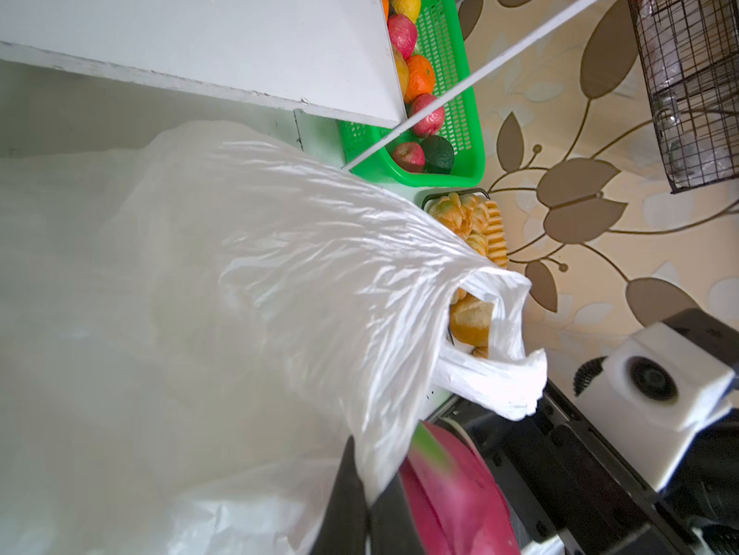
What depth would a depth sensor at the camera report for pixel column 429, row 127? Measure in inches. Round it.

20 inches

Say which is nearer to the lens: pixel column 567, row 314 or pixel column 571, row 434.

Pixel column 571, row 434

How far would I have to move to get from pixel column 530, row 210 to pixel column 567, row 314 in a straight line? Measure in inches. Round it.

9 inches

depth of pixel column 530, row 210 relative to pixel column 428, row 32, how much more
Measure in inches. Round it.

5 inches

